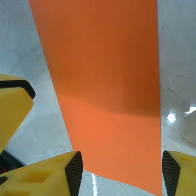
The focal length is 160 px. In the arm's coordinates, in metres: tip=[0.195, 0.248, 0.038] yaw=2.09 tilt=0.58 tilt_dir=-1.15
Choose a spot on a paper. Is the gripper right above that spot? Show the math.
Paper: at (101, 73)
Going straight down, the gripper lands at: (144, 133)
Error right in the image ≈ -0.036 m
Error up in the image ≈ 0.039 m
Image right, in the arm's axes = (cos(yaw), sin(yaw)) = (cos(2.09), sin(2.09)) = (-0.496, 0.868)
Image up, in the arm's axes = (-sin(yaw), cos(yaw)) = (-0.868, -0.496)
Move = error right · image right + error up · image up = -0.036 · (-0.496, 0.868) + 0.039 · (-0.868, -0.496) = (-0.016, -0.051) m
New position = tip + move = (0.195, 0.248) + (-0.016, -0.051) = (0.179, 0.197) m
Distance to move = √((-0.016)² + (-0.051)²) = 0.053 m
Lined up (within 0.02 m)? 0.053 ≥ 0.02, so no
